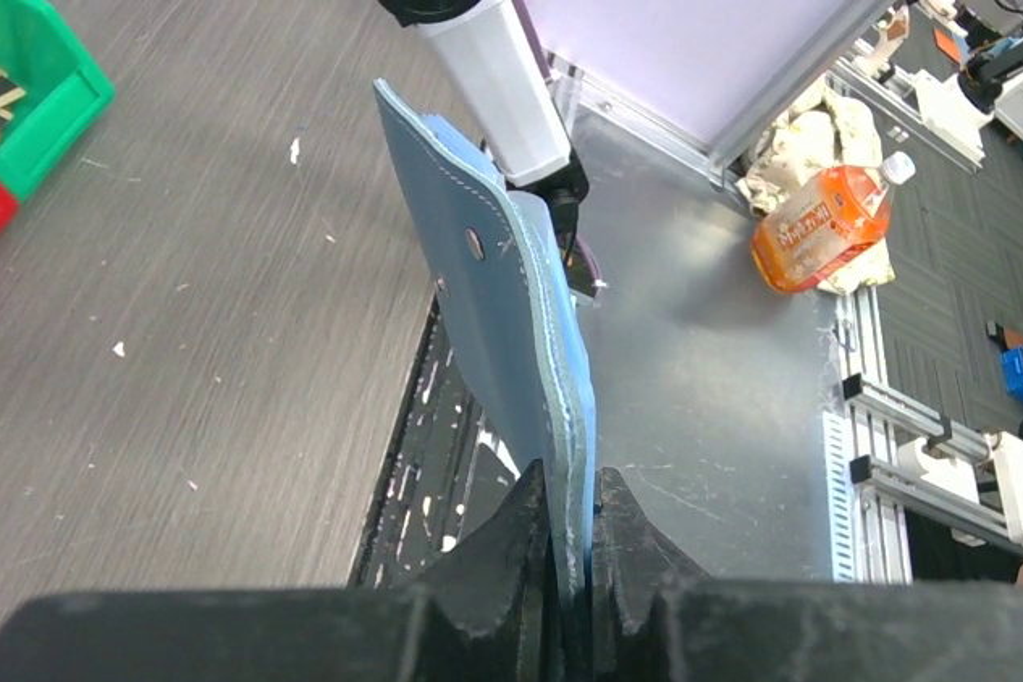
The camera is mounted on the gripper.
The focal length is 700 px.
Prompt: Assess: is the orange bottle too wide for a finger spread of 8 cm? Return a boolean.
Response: True

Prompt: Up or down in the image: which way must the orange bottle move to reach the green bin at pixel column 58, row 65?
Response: Up

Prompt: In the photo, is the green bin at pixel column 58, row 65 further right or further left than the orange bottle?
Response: Left

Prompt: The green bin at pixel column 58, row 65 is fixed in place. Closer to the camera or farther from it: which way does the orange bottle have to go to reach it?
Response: Closer

